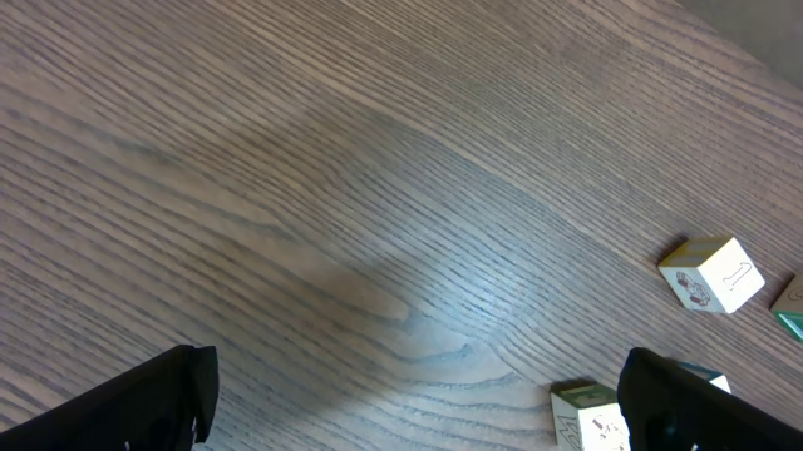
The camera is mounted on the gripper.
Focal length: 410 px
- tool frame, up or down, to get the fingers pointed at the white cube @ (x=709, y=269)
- The gripper should go down.
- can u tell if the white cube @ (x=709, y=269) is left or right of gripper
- It's right for the white cube @ (x=709, y=269).
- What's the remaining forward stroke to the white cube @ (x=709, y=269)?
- 110 millimetres in the pointing direction.
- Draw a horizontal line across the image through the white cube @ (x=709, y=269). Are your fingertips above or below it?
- In the image, the fingertips are below the white cube @ (x=709, y=269).
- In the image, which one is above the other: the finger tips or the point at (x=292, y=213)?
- In the image, the point at (x=292, y=213) is above the finger tips.
